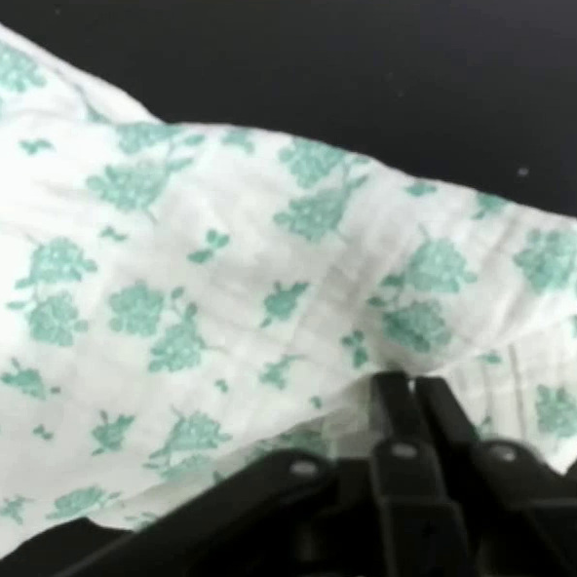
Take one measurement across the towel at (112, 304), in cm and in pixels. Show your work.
Physical size ≈ 10.9 cm
Endpoints: (34, 537), (174, 124)
Size in pixels = √((174 - 34)² + (537 - 124)²) = 436 px
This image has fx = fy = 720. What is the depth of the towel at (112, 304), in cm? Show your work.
Depth = focal length · physical size / size in pixels = 720 · 10.9 / 436 = 18.0 cm
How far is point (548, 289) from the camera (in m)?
0.161
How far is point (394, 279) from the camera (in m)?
0.159
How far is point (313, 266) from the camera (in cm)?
16.2
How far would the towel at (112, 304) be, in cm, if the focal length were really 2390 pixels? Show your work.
Depth = focal length · physical size / size in pixels = 2390 · 10.9 / 436 = 59.8 cm
